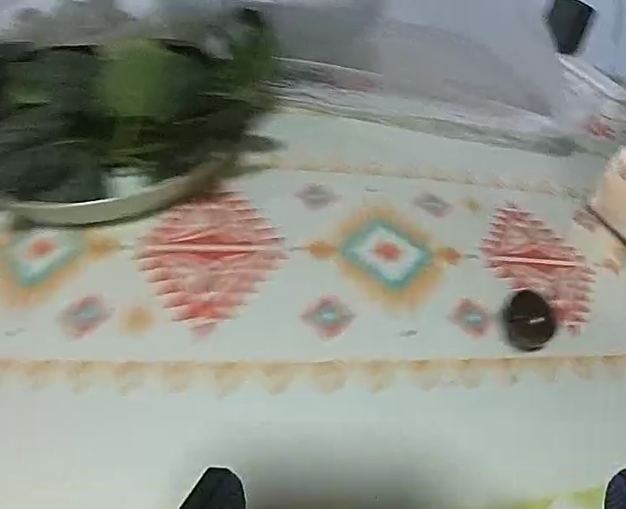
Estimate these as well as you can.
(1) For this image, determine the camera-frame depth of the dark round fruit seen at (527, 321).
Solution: 223 millimetres.
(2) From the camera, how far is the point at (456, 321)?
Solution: 242 millimetres.
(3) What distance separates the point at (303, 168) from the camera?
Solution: 319 millimetres.
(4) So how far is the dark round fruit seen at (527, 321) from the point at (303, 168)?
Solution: 163 millimetres.
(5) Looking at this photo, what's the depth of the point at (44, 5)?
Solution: 432 millimetres.
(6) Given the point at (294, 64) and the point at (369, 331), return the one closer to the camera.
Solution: The point at (369, 331).
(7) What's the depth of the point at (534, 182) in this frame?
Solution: 348 millimetres.
